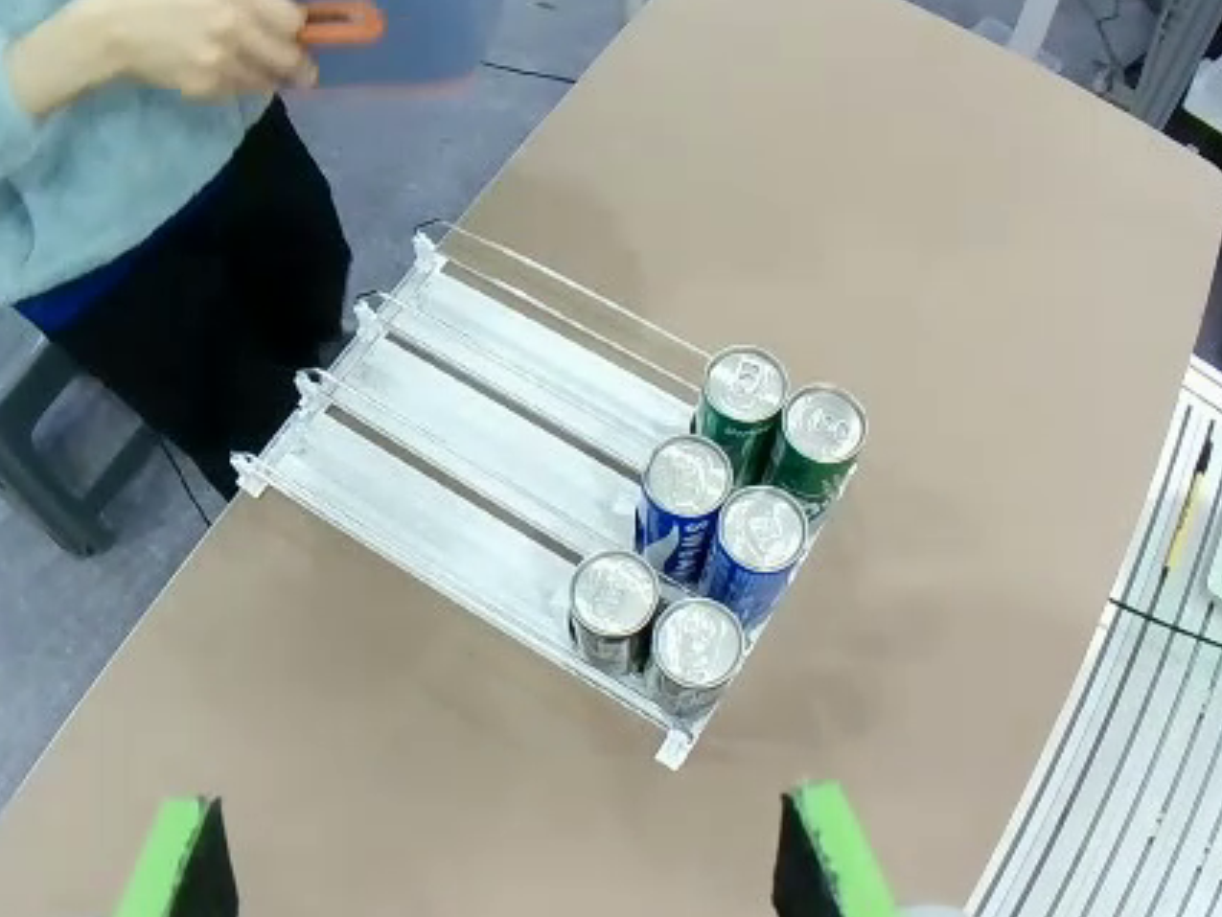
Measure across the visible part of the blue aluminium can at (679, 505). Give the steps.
Real span ≈ 4.4 cm
Endpoints: (643, 493), (716, 519)
Span in pixels = √((716 - 643)² + (519 - 493)²) = 77 px
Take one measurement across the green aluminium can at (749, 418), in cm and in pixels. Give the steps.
Real span ≈ 4.8 cm
Endpoints: (701, 406), (779, 426)
Span in pixels = √((779 - 701)² + (426 - 406)²) = 81 px
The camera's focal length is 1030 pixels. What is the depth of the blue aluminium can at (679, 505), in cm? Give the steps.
Distance from the camera = focal length × real span / span in pixels = 1030 × 4.4 / 77 = 58.9 cm
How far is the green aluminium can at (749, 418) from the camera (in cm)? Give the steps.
Distance from the camera = focal length × real span / span in pixels = 1030 × 4.8 / 81 = 61.0 cm
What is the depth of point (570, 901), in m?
0.632
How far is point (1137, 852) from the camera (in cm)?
71.9
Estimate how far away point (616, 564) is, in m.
0.584
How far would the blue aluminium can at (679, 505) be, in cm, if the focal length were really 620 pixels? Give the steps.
Distance from the camera = focal length × real span / span in pixels = 620 × 4.4 / 77 = 35.4 cm
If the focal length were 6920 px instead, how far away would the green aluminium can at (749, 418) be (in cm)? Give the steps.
Distance from the camera = focal length × real span / span in pixels = 6920 × 4.8 / 81 = 410.1 cm
